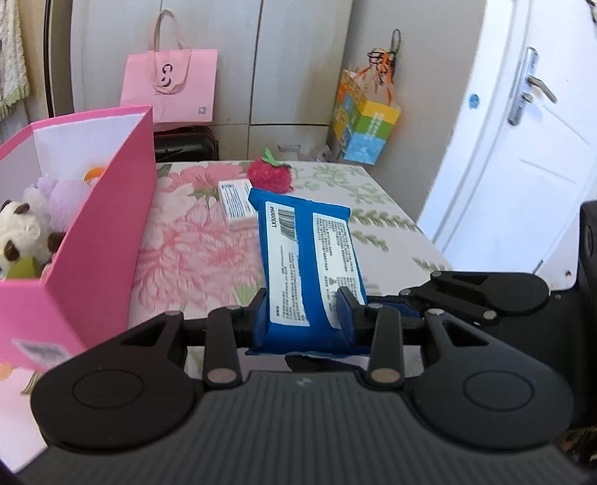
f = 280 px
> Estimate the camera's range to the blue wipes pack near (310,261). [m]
0.176m.
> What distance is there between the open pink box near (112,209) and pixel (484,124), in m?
0.711m.
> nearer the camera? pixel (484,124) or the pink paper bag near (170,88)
Pixel (484,124).
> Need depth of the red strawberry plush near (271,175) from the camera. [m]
0.352m.
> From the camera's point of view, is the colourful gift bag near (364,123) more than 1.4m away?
No.
